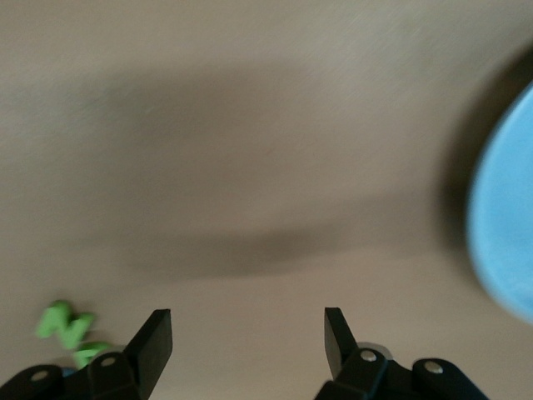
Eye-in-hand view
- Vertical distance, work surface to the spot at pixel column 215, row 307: 0.0 cm.
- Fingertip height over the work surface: 6.0 cm.
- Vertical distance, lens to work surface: 19.1 cm.
